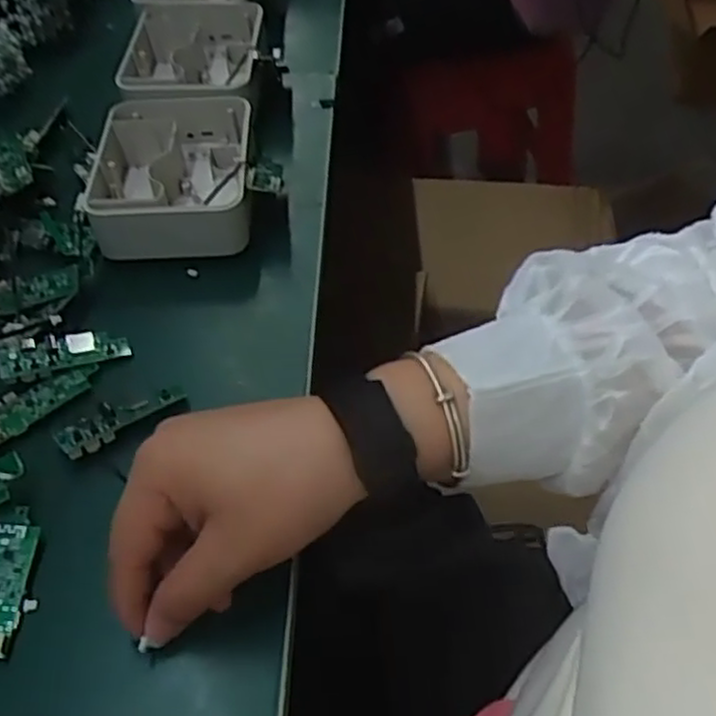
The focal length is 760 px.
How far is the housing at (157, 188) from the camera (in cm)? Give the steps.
Opposite edges: (84, 197), (250, 197)
Real size ≈ 11.2 cm
Size in pixels = 250 − 84 = 166 px
Depth = focal length × real size ÷ size in pixels = 760 × 11.2 ÷ 166 = 51.3 cm
